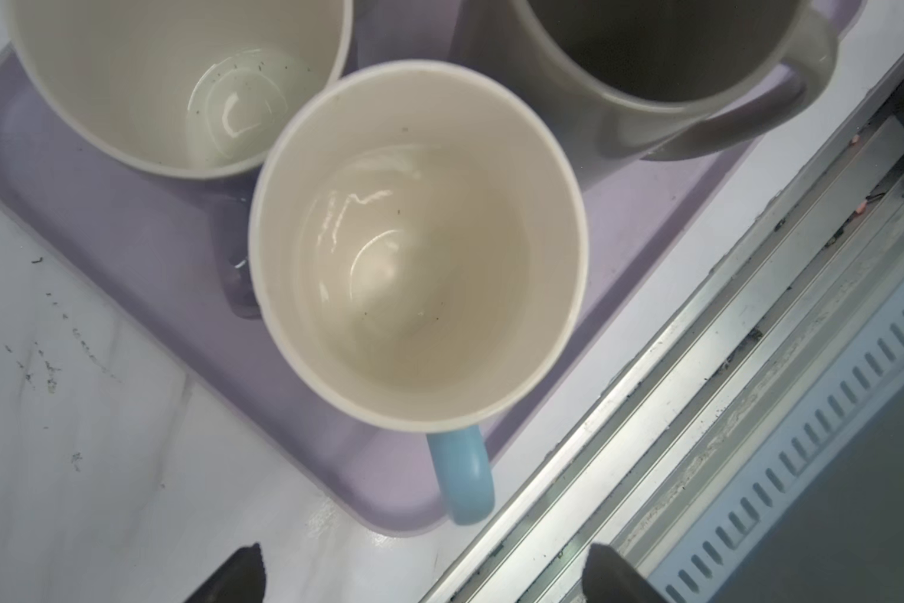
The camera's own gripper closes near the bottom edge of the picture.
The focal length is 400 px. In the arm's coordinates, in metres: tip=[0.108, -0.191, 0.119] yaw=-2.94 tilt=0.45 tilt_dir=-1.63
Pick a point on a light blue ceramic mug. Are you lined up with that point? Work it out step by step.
Light blue ceramic mug: at (433, 149)
Where the gripper would land: (400, 443)
Error right in the image ~ 0.006 m
Error up in the image ~ 0.104 m
Image right, in the arm's axes = (cos(yaw), sin(yaw)) = (cos(-2.94), sin(-2.94)) = (-0.980, -0.200)
Image up, in the arm's axes = (-sin(yaw), cos(yaw)) = (0.200, -0.980)
Move = error right * image right + error up * image up = 0.006 * (-0.980, -0.200) + 0.104 * (0.200, -0.980) = (0.015, -0.103) m
Goal = tip + move = (0.108, -0.191) + (0.015, -0.103) = (0.123, -0.294) m
Distance to move = sqrt(0.015**2 + (-0.103)**2) = 0.104 m
Lined up (within 0.02 m)? 0.104 >= 0.02, so no
